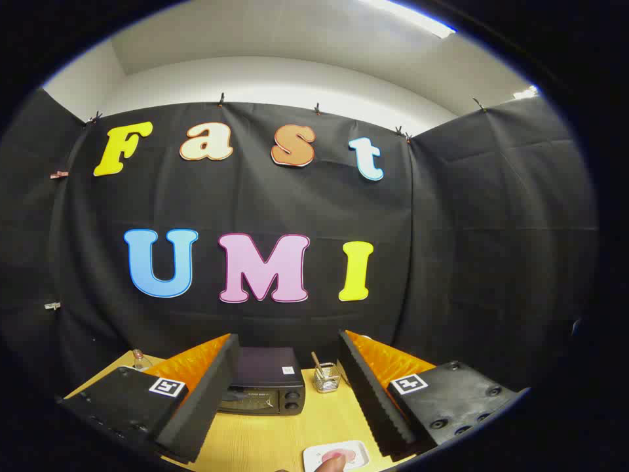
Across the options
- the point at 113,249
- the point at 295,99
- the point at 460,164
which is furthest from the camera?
the point at 295,99

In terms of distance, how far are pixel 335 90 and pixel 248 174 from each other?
980mm

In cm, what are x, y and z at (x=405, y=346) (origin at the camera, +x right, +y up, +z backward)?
(53.3, -69.1, -97.2)

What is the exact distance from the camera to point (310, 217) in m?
0.905

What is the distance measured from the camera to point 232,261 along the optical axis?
782mm

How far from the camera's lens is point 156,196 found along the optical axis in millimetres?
695

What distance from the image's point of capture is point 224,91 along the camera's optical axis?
85.8cm

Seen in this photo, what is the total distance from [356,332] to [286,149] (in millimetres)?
1042

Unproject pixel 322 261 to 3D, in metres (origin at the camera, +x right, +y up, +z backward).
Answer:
(0.036, -0.122, -0.907)

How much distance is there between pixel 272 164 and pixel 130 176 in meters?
0.660

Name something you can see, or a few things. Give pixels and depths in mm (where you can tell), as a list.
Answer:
- wooden table [259,442]
- small black toaster oven [265,383]: 388 mm
- white plate [314,456]
- clear bottle [141,359]
- wire basket [327,378]

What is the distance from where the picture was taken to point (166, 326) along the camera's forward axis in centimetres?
65.9

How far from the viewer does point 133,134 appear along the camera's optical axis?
64.6cm

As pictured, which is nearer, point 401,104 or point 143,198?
point 143,198

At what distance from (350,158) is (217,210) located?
0.690 metres

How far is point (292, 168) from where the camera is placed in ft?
2.966

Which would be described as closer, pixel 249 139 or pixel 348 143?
pixel 249 139

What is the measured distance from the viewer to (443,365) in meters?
0.070
